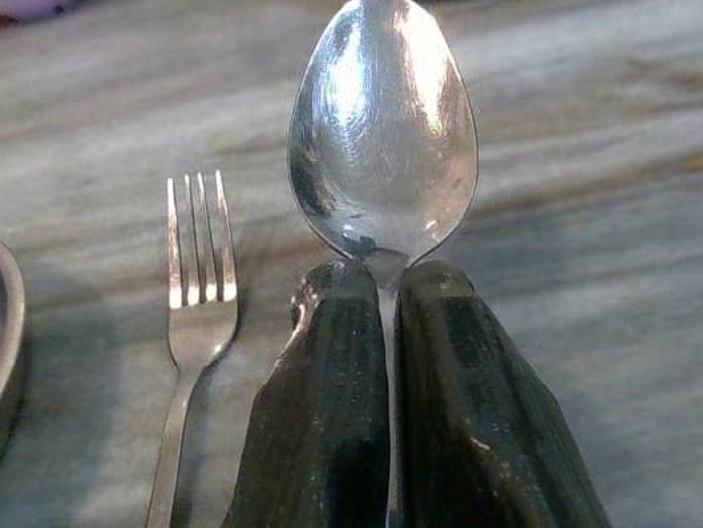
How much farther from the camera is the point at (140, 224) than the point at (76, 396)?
about 2.1 in

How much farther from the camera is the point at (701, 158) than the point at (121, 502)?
about 2.1 in

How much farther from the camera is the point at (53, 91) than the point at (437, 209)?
about 8.0 in

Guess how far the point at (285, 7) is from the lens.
about 13.9 in

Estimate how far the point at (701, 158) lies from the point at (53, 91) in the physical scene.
about 13.3 in

